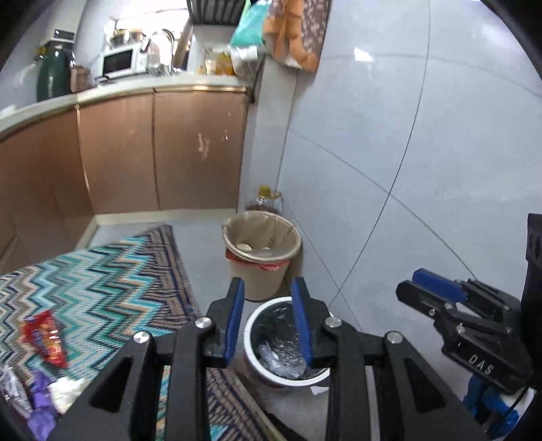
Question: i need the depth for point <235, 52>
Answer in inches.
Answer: Around 21.7 inches.

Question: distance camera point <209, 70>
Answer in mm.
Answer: Around 1066 millimetres.

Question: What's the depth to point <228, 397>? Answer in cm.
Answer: Around 16.8 centimetres.

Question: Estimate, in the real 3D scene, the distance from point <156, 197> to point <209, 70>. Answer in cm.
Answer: Around 92.3 centimetres.

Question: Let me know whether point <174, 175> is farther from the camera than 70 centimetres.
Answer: Yes.

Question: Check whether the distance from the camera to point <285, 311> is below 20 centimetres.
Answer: No.

